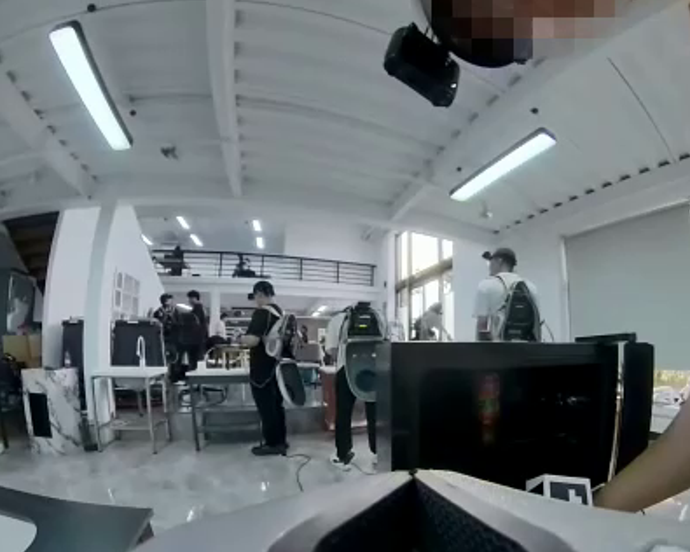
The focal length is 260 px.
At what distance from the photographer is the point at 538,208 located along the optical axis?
3.043 metres

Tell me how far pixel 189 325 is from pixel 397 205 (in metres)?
2.988

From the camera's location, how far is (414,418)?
0.270 m

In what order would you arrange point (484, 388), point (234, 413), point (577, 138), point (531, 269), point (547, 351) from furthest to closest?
point (531, 269) → point (234, 413) → point (577, 138) → point (484, 388) → point (547, 351)

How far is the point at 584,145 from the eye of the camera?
5.947 feet

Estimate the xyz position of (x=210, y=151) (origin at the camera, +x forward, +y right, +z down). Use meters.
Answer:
(2.681, -1.395, -1.297)

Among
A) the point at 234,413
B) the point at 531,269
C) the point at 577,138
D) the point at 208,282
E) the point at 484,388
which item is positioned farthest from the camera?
the point at 208,282

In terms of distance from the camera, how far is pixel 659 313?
5.282 ft

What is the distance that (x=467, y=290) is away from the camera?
4.267m

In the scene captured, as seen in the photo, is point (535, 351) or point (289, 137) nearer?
point (535, 351)

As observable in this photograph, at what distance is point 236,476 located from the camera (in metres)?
1.773

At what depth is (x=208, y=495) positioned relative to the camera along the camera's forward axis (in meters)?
1.490

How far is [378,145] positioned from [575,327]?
3.292 meters

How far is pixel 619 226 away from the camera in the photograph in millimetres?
2162

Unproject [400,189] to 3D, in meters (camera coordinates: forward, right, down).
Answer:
(3.207, 0.642, -1.072)

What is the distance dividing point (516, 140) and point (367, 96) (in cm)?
137.2

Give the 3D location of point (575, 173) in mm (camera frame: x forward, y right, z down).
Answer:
(2193, 2380, -1285)

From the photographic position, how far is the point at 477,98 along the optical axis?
177.4 centimetres

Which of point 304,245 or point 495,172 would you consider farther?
point 304,245

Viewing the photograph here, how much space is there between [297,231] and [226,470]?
4060 millimetres

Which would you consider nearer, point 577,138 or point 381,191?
point 577,138

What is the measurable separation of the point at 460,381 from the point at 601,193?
136.64 inches

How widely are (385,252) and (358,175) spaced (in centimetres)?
247.2
